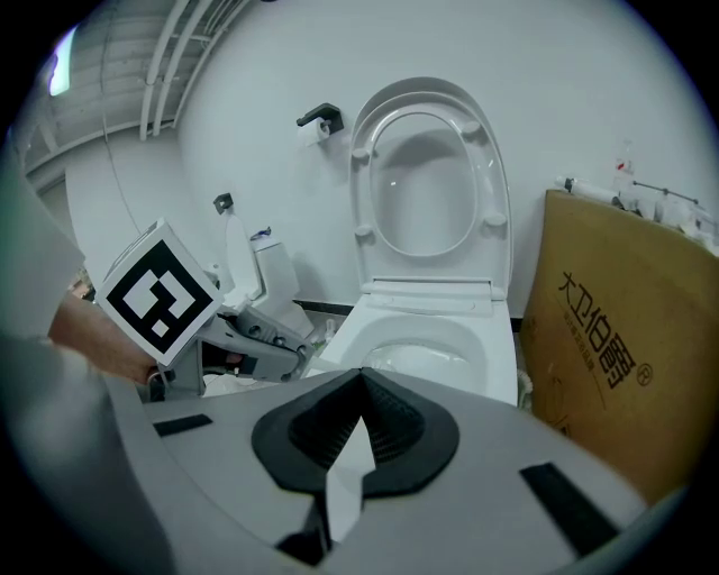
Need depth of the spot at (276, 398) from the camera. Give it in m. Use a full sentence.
The camera sees the spot at (276, 398) at a depth of 0.062 m.
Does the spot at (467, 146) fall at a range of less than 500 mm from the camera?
yes
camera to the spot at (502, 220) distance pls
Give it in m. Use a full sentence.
The range from the camera to the spot at (502, 220) is 0.265 m.
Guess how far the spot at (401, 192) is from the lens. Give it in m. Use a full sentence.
The spot at (401, 192) has a depth from the camera of 0.400 m.
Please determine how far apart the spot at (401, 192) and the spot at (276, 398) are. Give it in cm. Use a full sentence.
distance from the spot at (401, 192) to the spot at (276, 398) is roughly 46.7 cm
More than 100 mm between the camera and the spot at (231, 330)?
yes
